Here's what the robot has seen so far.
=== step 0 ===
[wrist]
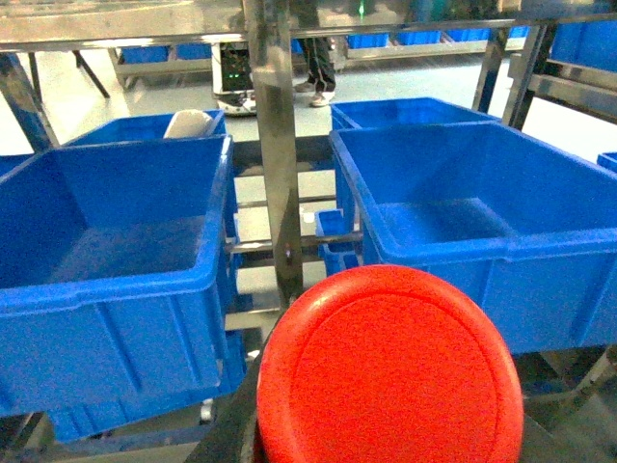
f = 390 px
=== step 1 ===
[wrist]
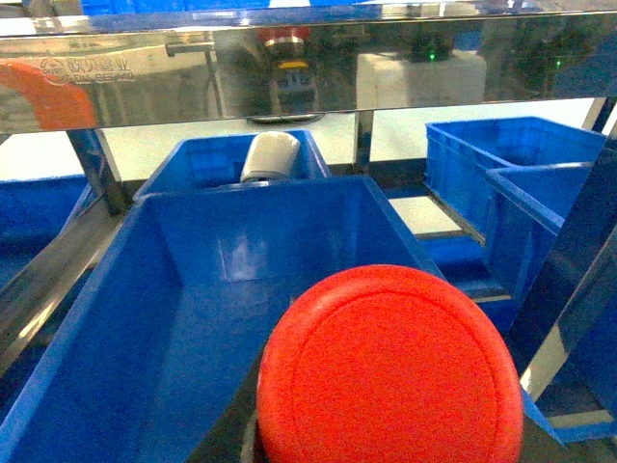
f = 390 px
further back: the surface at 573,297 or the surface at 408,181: the surface at 408,181
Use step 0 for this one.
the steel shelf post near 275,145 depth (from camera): 43 cm
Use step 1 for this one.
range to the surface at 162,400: 48 cm
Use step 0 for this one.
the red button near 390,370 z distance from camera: 6 cm
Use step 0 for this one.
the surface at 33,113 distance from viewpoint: 102 cm
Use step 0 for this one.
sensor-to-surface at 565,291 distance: 42 cm
